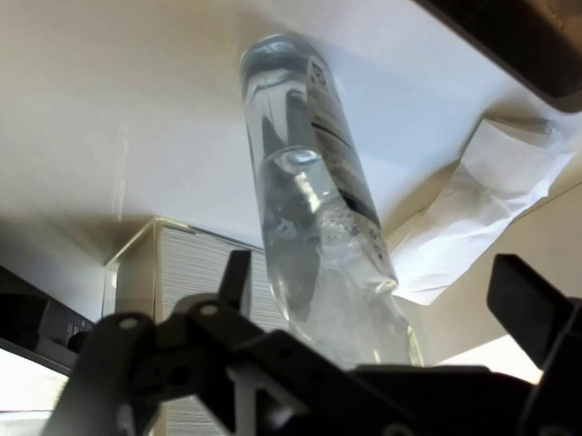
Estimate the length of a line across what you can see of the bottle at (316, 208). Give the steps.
True size ≈ 4.9 cm
Edges: (262, 225), (369, 192)
Apparent size = √((369 − 262)² + (225 − 192)²) = 112 px
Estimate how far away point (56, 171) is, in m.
0.302
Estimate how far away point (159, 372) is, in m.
0.111
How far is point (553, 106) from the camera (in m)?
0.327
